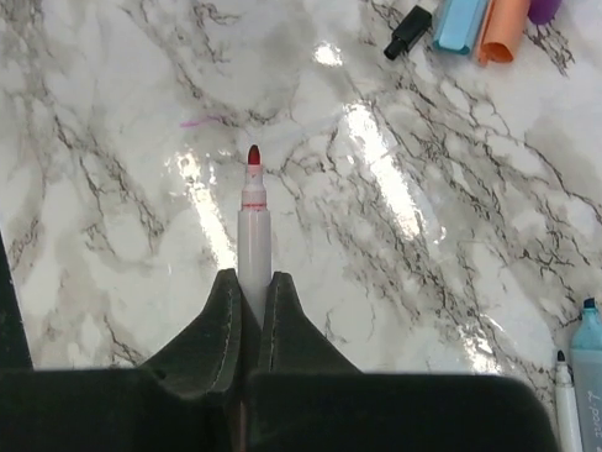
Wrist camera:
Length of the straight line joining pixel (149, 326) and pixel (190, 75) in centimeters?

Estimated: 16.9 centimeters.

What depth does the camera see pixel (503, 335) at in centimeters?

26.4 centimeters, roughly.

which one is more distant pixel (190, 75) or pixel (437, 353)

It would be pixel (190, 75).

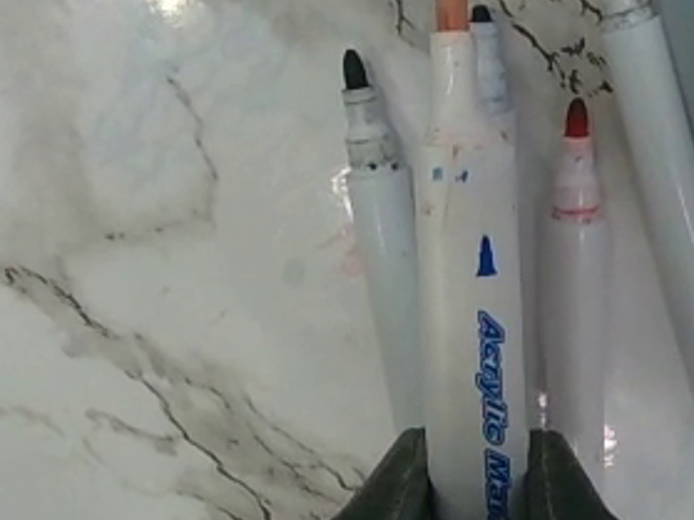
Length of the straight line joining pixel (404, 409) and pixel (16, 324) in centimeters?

Estimated: 6.5 centimeters.

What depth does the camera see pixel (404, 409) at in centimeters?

16.5 centimeters, roughly.

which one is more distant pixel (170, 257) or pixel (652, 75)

It would be pixel (170, 257).

